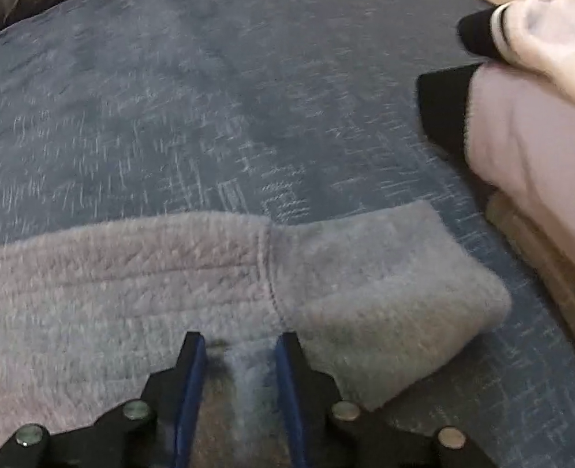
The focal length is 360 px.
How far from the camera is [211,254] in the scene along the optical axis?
12.9 centimetres

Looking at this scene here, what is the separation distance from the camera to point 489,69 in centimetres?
13.6

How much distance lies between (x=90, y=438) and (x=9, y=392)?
0.227 ft

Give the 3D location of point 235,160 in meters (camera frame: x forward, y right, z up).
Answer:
(0.183, -0.027, 0.038)

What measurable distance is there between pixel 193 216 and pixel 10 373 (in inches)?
3.78

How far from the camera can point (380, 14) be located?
319 millimetres

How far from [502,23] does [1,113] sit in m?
0.35

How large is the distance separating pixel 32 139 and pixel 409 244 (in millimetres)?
243

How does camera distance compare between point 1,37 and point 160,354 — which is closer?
point 160,354

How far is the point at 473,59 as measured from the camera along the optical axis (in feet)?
0.89

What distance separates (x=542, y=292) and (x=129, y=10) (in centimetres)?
47.0

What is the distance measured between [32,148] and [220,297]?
179mm

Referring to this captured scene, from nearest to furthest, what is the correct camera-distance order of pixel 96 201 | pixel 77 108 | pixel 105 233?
1. pixel 105 233
2. pixel 96 201
3. pixel 77 108

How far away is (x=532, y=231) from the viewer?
144 millimetres

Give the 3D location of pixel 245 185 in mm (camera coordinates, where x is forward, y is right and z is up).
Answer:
(172, -20, 24)

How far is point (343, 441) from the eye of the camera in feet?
0.22

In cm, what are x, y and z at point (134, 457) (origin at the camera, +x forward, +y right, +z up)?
(5.9, -3.1, -4.7)

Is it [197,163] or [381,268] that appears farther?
[197,163]

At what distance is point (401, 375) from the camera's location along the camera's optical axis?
0.370ft

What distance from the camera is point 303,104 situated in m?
0.22

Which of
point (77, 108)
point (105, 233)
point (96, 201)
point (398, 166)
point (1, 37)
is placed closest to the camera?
point (105, 233)

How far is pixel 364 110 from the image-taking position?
0.21 m
